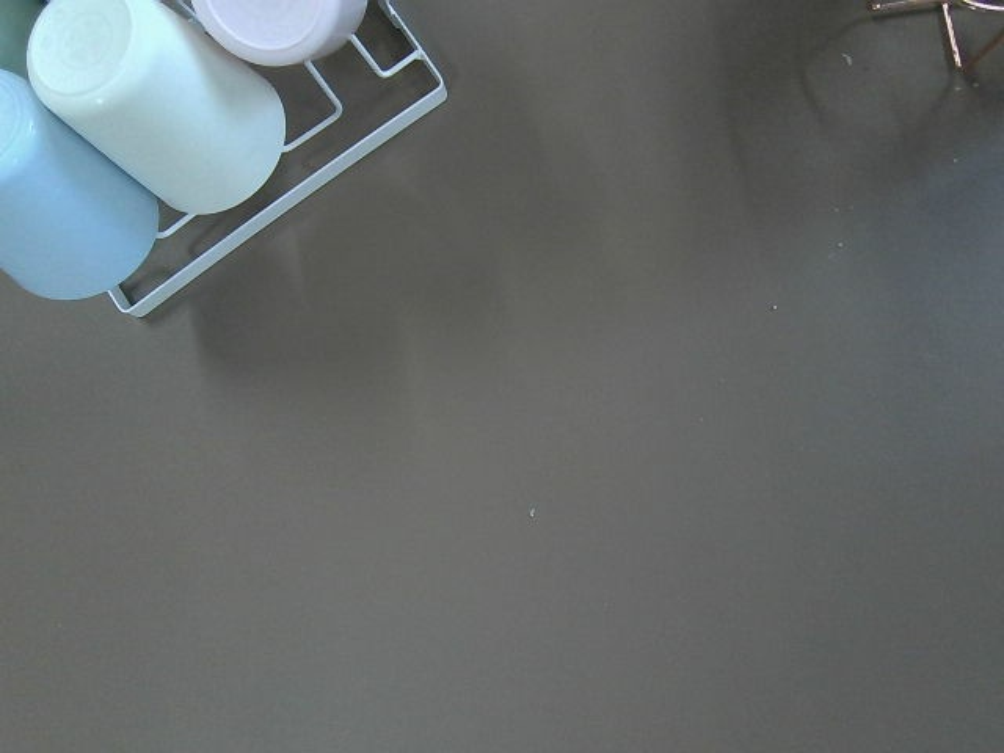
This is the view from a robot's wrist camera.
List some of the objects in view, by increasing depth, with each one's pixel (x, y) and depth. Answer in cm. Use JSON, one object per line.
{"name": "white cup", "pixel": [193, 124], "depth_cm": 29.8}
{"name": "light blue cup", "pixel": [72, 225], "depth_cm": 30.6}

